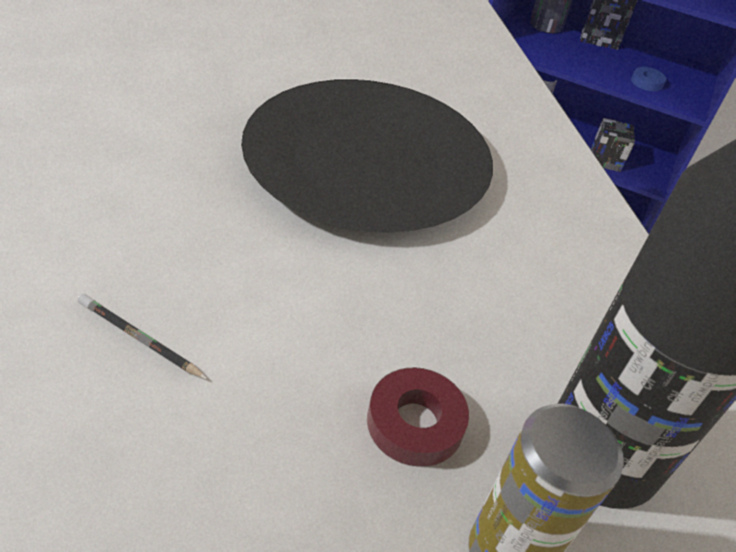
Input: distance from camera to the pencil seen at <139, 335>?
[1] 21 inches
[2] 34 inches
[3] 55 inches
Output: 1
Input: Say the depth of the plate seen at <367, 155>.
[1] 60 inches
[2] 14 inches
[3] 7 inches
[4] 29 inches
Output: 4
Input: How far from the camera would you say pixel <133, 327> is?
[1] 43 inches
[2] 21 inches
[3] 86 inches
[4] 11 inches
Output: 2
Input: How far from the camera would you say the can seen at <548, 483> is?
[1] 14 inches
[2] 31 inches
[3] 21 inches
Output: 1
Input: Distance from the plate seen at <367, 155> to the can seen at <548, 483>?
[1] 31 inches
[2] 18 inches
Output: 2
